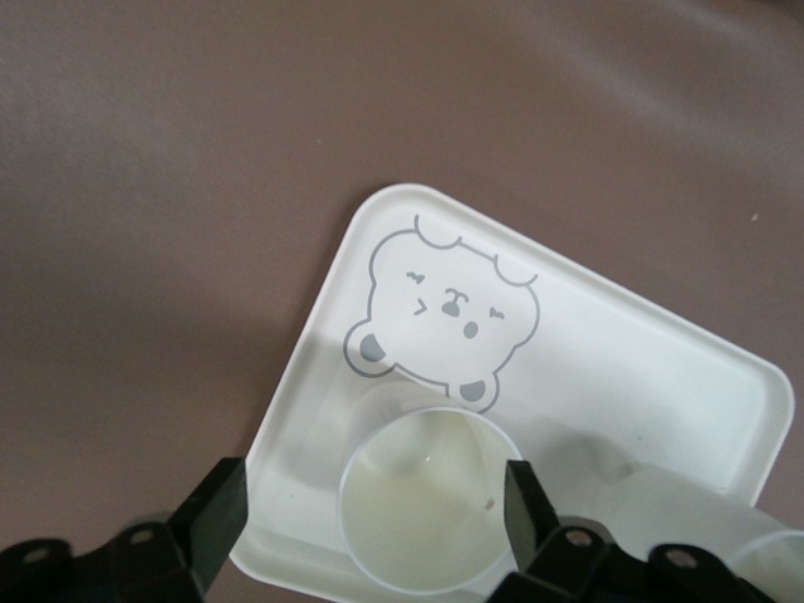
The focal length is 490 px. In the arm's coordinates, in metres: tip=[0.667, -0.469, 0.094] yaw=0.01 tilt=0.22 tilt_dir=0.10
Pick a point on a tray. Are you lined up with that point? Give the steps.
Tray: at (440, 298)
Going straight down, the gripper lands at: (353, 429)
Offset right in the image ≈ 0.052 m
Offset up in the image ≈ 0.059 m
Image right, in the arm's axes = (cos(yaw), sin(yaw)) = (cos(0.01), sin(0.01)) = (1.000, 0.010)
Image up, in the arm's axes = (-sin(yaw), cos(yaw)) = (-0.010, 1.000)
Move = offset right × image right + offset up × image up = 0.052 × (1.000, 0.010) + 0.059 × (-0.010, 1.000) = (0.051, 0.060) m
Target = tip + move = (0.667, -0.469) + (0.051, 0.060) = (0.718, -0.409) m
Distance to move = √(0.051² + 0.060²) = 0.079 m
Lined up (within 0.02 m)? 0.079 ≥ 0.02, so no
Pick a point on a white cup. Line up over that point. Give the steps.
White cup: at (422, 483)
Going straight down, the gripper lands at: (353, 429)
Offset right in the image ≈ 0.039 m
Offset up in the image ≈ -0.039 m
Image right, in the arm's axes = (cos(yaw), sin(yaw)) = (cos(0.01), sin(0.01)) = (1.000, 0.010)
Image up, in the arm's axes = (-sin(yaw), cos(yaw)) = (-0.010, 1.000)
Move = offset right × image right + offset up × image up = 0.039 × (1.000, 0.010) + (-0.039) × (-0.010, 1.000) = (0.039, -0.039) m
Target = tip + move = (0.667, -0.469) + (0.039, -0.039) = (0.706, -0.508) m
Distance to move = √(0.039² + (-0.039)²) = 0.055 m
Lined up before the move (within 0.02 m)? 0.055 ≥ 0.02, so no
